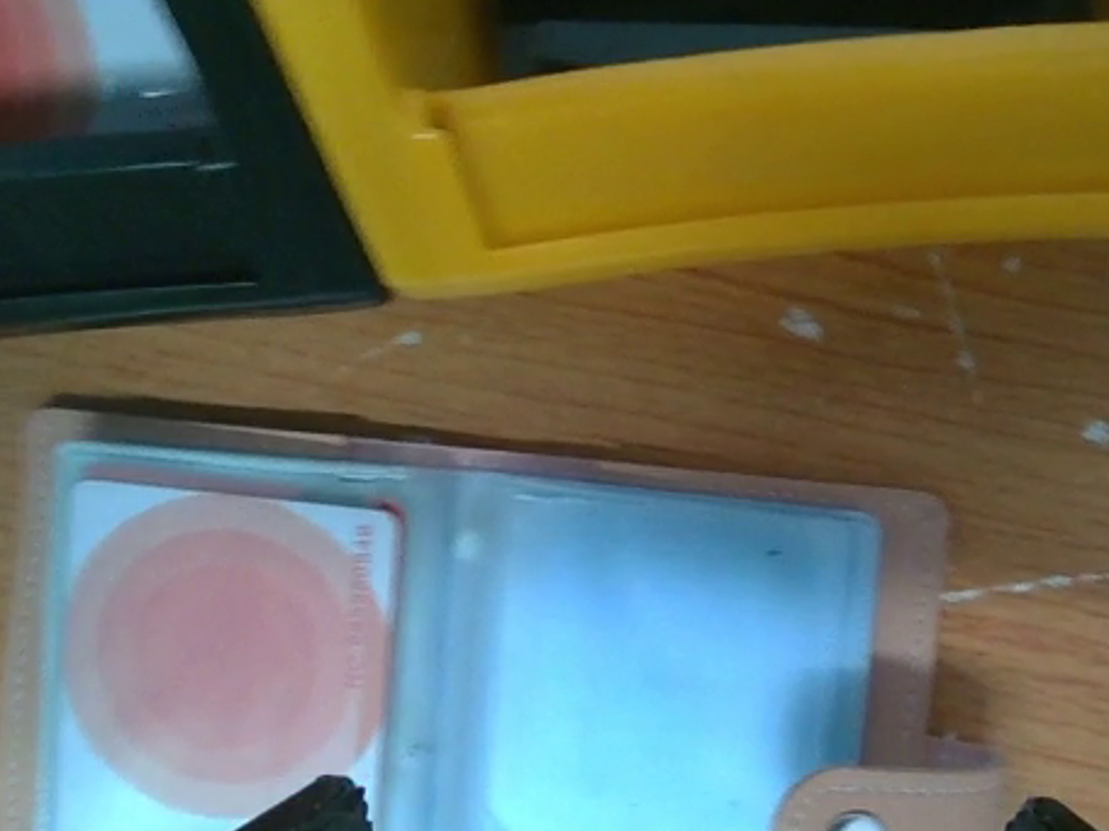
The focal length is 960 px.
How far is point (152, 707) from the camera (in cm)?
15.6
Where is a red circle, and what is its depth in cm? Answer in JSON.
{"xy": [227, 634], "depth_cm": 15.4}
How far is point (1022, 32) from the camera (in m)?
0.111
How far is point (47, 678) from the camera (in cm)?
15.7
